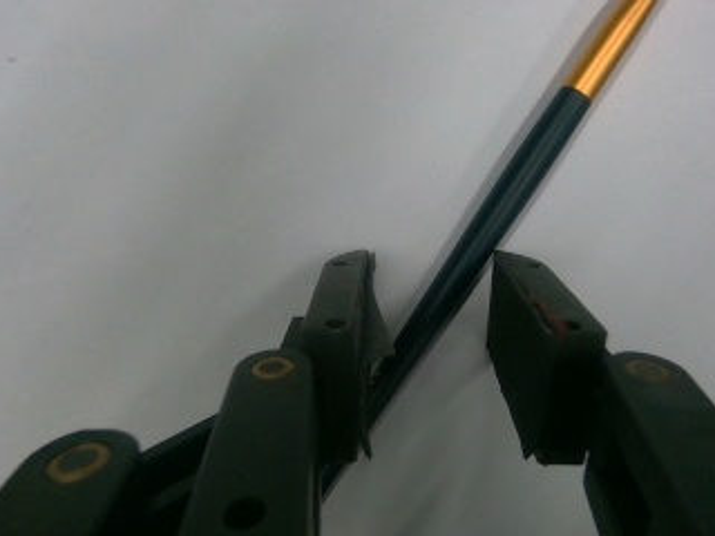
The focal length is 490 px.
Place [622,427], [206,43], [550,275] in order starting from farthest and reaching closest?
[206,43] > [550,275] > [622,427]

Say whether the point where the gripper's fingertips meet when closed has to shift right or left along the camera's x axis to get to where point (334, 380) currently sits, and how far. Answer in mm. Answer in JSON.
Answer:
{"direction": "left", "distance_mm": 20}

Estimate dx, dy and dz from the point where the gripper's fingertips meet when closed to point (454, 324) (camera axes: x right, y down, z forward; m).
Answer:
(0.006, 0.005, -0.003)

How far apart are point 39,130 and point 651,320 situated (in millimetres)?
143

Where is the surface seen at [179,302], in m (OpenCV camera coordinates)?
(-0.039, 0.008, 0.110)

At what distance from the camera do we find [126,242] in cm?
10.9

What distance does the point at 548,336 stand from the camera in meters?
0.07

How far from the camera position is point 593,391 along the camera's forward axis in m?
0.07

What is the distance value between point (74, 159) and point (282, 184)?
0.04 m

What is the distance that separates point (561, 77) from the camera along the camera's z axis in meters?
0.10

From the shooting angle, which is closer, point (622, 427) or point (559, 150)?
point (622, 427)

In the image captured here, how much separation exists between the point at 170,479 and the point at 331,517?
0.06 metres

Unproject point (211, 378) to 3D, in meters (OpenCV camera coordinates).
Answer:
(-0.033, 0.025, 0.111)

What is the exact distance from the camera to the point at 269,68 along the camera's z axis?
0.344ft

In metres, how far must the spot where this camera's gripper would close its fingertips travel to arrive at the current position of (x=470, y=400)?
0.03

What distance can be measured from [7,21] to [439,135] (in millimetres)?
93

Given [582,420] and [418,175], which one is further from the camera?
[418,175]

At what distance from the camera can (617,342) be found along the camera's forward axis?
0.11 metres

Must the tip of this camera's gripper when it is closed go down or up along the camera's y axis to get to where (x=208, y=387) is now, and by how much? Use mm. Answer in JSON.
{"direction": "down", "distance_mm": 19}

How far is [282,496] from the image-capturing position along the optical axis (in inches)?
1.96

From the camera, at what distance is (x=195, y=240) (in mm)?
109

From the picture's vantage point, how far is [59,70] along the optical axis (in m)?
0.10

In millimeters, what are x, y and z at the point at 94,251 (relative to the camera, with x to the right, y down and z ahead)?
(-57, -4, 109)

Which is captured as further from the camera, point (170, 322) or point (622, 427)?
point (170, 322)

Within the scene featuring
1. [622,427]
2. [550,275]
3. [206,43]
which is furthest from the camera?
[206,43]

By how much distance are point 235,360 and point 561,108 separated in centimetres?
9.2
